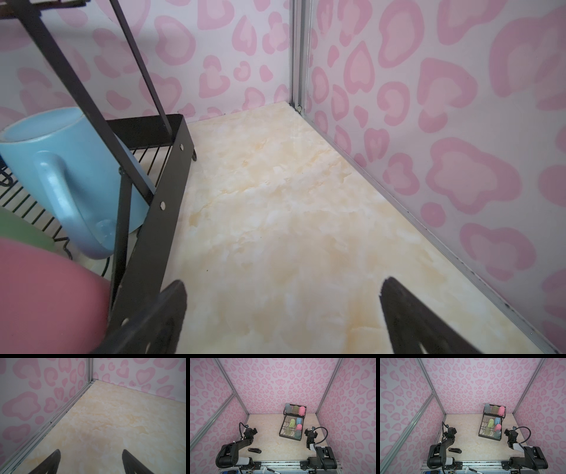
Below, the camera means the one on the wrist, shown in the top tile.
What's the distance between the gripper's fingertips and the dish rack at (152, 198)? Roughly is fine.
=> The fingertips are 15 centimeters from the dish rack at (152, 198).
